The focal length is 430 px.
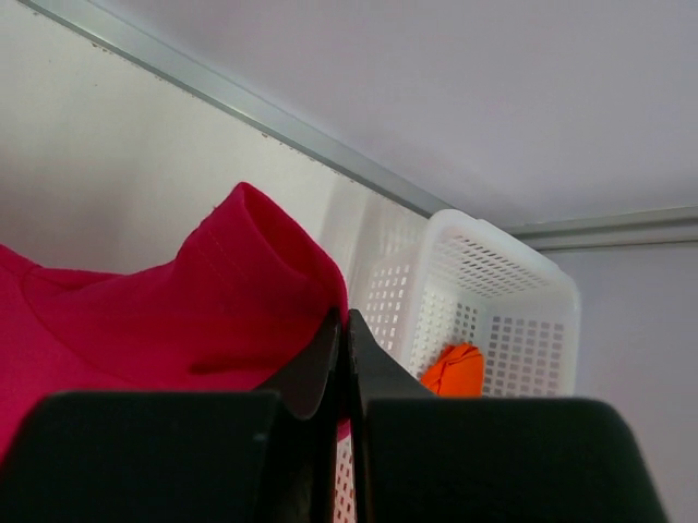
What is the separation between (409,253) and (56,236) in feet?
0.82

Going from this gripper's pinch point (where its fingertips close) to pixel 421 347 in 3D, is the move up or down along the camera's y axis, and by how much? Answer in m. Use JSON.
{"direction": "down", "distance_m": 0.074}

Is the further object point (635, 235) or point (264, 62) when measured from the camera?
point (635, 235)

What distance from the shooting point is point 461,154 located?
0.40 m

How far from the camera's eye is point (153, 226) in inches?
12.00

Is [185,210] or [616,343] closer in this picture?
[185,210]

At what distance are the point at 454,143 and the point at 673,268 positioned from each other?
254mm

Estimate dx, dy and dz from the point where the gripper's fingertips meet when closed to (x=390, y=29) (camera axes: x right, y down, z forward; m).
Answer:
(0.028, -0.161, 0.112)

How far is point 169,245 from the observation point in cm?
31.1

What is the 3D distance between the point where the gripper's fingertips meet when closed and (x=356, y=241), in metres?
0.27

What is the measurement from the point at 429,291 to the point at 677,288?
238 mm

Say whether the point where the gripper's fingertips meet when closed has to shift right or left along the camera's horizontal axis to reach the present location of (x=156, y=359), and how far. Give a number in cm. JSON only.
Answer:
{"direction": "left", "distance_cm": 6.8}

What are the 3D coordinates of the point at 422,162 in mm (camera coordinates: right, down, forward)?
(72, -99, 429)

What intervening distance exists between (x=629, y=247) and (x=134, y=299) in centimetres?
47.8

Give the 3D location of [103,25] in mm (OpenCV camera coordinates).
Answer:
(-172, -164, 293)

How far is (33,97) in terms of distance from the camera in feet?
0.87

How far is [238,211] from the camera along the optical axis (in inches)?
5.74

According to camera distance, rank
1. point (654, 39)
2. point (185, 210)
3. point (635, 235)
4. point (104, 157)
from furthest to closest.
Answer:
1. point (635, 235)
2. point (185, 210)
3. point (104, 157)
4. point (654, 39)

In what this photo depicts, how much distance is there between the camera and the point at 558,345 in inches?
18.27

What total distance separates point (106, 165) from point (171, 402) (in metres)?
0.31

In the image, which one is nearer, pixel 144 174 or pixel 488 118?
pixel 144 174

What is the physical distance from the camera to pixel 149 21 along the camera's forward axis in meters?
0.30

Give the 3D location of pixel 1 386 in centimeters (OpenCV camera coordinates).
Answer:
(-14.9, 5.3, 18.0)

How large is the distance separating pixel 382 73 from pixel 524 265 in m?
0.23

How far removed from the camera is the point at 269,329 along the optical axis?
0.15m

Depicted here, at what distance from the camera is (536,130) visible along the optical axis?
330mm

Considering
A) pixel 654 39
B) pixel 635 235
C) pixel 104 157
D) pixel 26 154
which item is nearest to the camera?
pixel 654 39
